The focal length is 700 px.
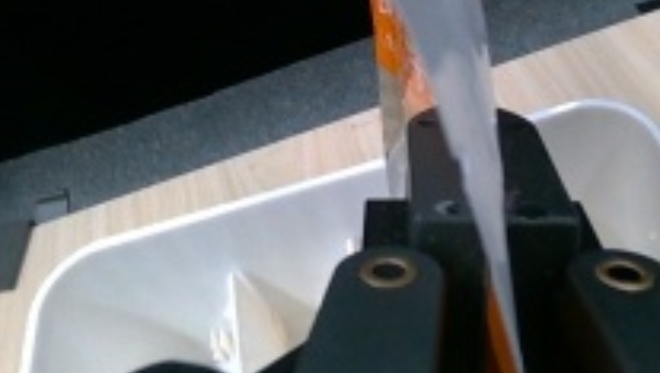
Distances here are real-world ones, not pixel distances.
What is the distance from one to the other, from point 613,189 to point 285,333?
159mm

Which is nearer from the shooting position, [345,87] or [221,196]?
[221,196]

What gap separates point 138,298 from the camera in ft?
0.965

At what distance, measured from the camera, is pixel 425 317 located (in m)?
0.065

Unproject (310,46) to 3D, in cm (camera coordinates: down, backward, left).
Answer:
(-22.5, -109.9, 2.9)

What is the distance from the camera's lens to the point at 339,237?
11.27 inches

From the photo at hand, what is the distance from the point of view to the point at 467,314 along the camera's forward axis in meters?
0.080

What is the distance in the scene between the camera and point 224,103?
1.300 meters

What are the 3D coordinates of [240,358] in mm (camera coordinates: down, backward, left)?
(61, -262, 31)

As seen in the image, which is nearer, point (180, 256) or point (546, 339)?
point (546, 339)

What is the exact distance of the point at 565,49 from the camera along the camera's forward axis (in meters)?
0.403

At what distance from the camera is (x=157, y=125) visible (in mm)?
1312

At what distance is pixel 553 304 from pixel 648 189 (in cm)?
20.6

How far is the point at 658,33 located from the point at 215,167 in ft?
0.898

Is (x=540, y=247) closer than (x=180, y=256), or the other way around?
(x=540, y=247)

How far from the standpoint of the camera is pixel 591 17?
1119mm

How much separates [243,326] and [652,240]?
0.162 meters

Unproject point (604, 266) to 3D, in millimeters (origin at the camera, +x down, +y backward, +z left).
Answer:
(8, -70, -28)

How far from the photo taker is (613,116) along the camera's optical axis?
0.254 meters

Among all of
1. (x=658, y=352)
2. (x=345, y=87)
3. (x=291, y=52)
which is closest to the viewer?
(x=658, y=352)

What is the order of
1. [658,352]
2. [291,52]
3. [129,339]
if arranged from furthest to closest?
[291,52] → [129,339] → [658,352]

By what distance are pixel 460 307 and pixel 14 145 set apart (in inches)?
47.02

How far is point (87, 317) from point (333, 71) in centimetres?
103.2
